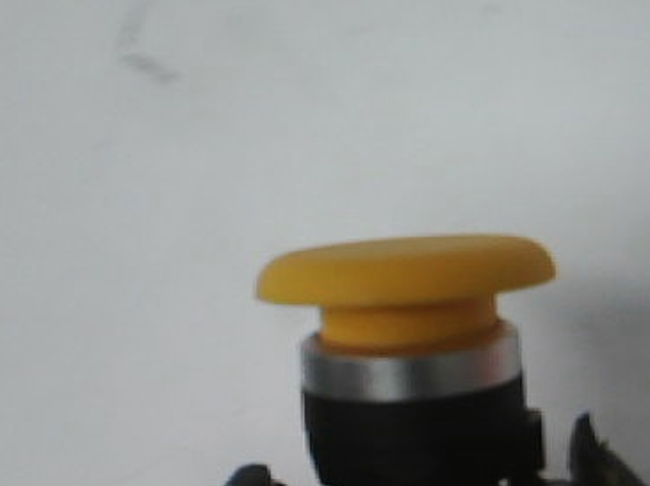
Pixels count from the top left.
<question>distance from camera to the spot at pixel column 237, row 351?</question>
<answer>21.9cm.</answer>
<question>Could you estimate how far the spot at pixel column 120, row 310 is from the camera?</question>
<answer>23.4cm.</answer>
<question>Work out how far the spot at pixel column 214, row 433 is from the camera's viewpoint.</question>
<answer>22.0cm.</answer>
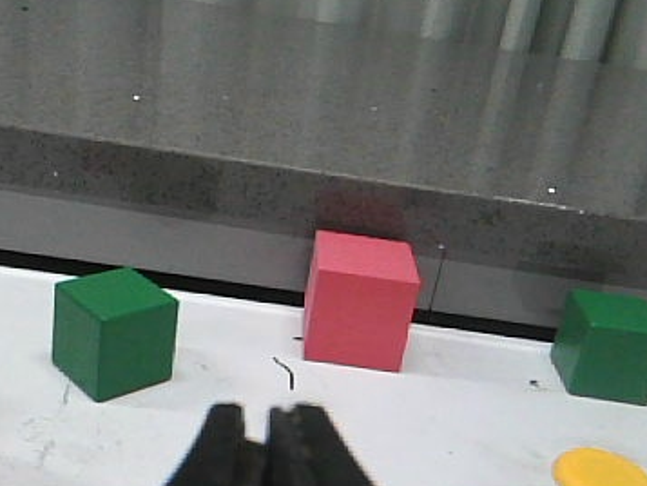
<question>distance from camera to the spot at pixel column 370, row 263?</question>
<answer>52.6cm.</answer>
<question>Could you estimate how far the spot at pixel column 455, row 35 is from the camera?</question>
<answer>118.3cm.</answer>
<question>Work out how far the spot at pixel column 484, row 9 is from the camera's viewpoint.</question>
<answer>118.8cm.</answer>
